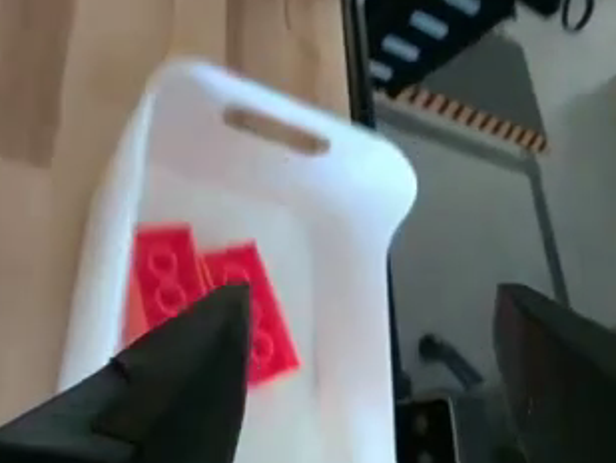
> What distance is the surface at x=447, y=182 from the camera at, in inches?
74.3 in.
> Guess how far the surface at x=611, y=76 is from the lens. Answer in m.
2.888 m.
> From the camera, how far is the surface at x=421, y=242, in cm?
172.0 cm.
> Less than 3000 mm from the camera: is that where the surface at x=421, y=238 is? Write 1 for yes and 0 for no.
1
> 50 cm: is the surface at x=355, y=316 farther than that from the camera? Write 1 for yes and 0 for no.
0
